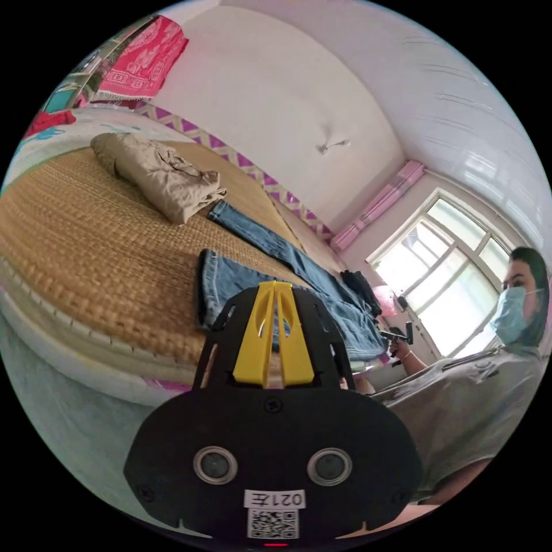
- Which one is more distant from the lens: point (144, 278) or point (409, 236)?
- Point (409, 236).
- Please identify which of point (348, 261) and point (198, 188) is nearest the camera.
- Point (198, 188).
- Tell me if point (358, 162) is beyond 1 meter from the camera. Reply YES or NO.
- YES.
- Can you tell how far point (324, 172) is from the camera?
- Roughly 1.99 meters.
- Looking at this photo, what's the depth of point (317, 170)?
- Roughly 1.95 meters.
